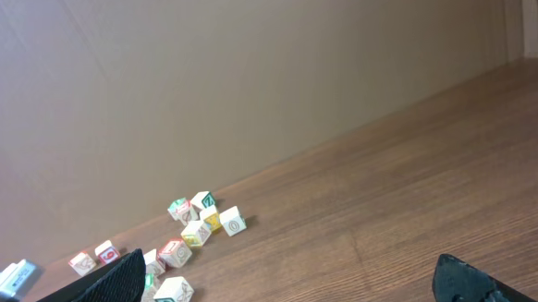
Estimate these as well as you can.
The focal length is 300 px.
TCP to the white cube located at column 174, row 295 along tool axis	0.18 m
horizontal and vertical gripper correction for the white cube located at column 174, row 295	left: 0.14 m, down: 0.23 m
the pale cube located at column 176, row 252 left-right offset from the gripper axis	left: 0.17 m
the pale cube located at column 176, row 252 distance to camera	0.45 m
